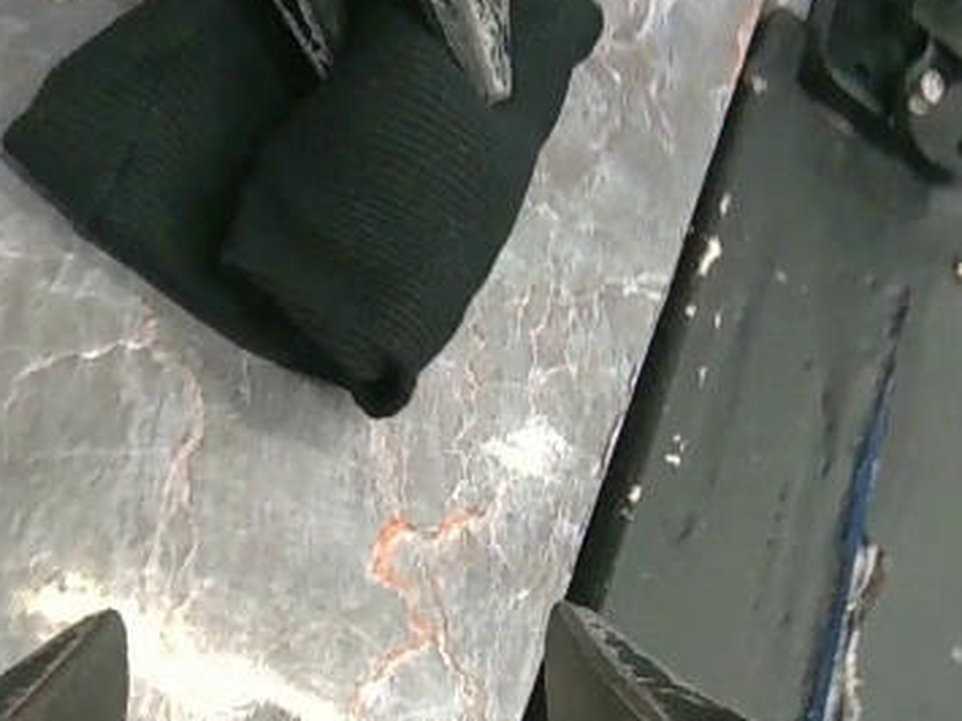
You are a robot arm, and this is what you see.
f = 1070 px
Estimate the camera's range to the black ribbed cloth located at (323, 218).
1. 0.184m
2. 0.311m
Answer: 1
